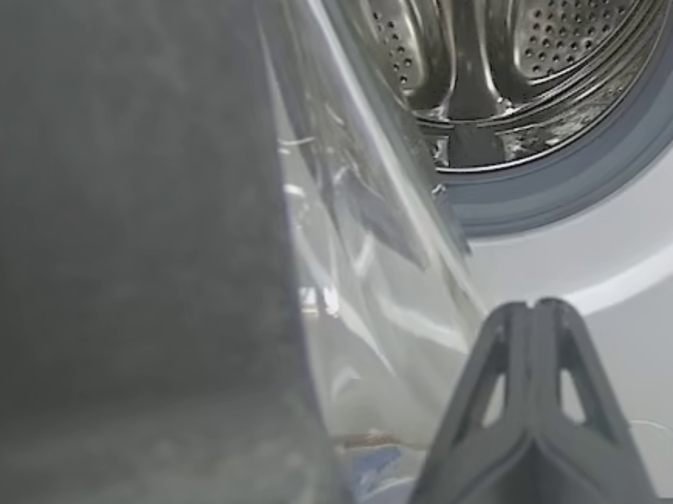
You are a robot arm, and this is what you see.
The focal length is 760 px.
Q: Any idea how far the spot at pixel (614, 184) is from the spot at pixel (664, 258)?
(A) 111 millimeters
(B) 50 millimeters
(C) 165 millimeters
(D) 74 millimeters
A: (D) 74 millimeters
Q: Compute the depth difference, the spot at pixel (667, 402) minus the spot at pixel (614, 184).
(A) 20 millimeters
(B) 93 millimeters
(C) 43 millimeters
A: (B) 93 millimeters
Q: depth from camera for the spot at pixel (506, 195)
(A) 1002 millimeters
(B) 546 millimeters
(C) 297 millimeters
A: (B) 546 millimeters
